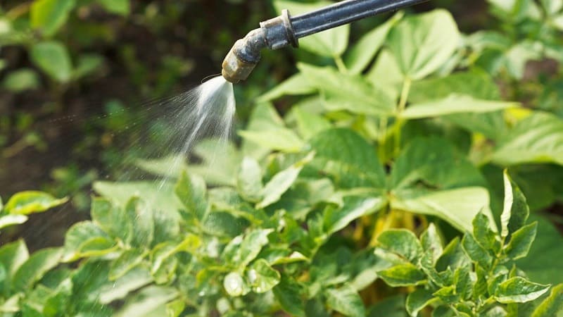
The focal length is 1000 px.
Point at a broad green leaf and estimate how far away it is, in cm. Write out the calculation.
Position in the image: (454, 107)
Edges: (400, 114), (517, 103)
Apparent span = √((517 - 400)² + (114 - 103)²) = 118 px
Actual span ≈ 9.6 cm
Distance = focal length · actual span / apparent span = 1000 · 9.6 / 118 = 81.4 cm
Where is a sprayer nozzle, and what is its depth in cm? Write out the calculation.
Position in the image: (236, 67)
Edges: (228, 53), (243, 79)
Apparent span = √((243 - 228)² + (79 - 53)²) = 30 px
Actual span ≈ 2.0 cm
Distance = focal length · actual span / apparent span = 1000 · 2.0 / 30 = 66.7 cm
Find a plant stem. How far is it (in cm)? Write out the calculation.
Position in the image: (400, 112)
Edges: (395, 154), (407, 77)
Apparent span = √((407 - 395)² + (154 - 77)²) = 78 px
Actual span ≈ 6.9 cm
Distance = focal length · actual span / apparent span = 1000 · 6.9 / 78 = 88.5 cm
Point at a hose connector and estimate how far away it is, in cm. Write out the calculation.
Position in the image: (254, 46)
Edges: (222, 75), (291, 20)
Apparent span = √((291 - 222)² + (75 - 20)²) = 88 px
Actual span ≈ 5.6 cm
Distance = focal length · actual span / apparent span = 1000 · 5.6 / 88 = 63.6 cm
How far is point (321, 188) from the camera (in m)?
0.761
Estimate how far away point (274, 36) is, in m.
0.640
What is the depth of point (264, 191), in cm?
73.7
